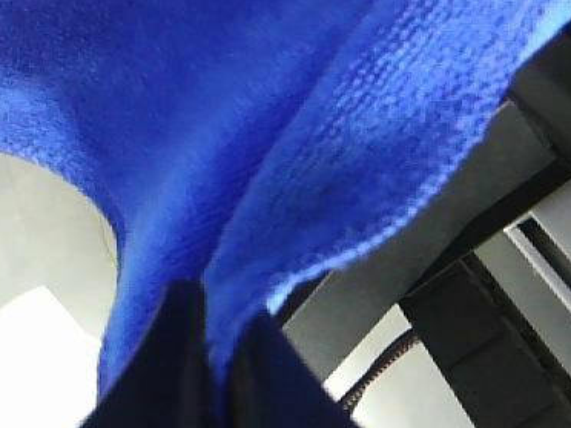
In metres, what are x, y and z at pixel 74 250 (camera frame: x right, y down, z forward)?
(-0.235, 0.042, 0.836)

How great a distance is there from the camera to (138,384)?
0.285 ft

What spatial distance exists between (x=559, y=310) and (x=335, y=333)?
124mm

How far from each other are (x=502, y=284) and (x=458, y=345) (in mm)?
56

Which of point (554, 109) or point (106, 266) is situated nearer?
point (554, 109)

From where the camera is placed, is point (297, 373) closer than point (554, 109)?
Yes

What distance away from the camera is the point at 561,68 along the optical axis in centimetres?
25.9

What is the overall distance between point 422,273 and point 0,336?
52.8cm

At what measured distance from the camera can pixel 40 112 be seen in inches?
5.90

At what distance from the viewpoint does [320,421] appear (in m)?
0.081

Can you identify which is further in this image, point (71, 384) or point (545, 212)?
point (71, 384)

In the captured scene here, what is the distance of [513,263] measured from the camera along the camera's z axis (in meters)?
0.400

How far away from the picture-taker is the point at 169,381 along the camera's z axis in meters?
0.088

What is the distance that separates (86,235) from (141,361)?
81.0cm

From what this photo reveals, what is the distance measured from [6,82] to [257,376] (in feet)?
0.291

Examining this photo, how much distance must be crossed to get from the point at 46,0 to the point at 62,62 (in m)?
0.013

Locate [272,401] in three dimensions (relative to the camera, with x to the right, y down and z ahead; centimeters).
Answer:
(-0.2, 2.0, 8.5)

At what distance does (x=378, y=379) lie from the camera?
0.428 meters

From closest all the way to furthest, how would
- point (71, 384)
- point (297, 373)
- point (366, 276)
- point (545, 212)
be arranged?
point (297, 373), point (366, 276), point (545, 212), point (71, 384)

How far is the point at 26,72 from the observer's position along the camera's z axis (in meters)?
0.146

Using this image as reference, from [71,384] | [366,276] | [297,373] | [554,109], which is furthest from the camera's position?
[71,384]

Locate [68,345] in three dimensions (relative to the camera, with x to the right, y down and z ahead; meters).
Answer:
(-0.231, 0.140, 0.806)

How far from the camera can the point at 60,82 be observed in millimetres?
148
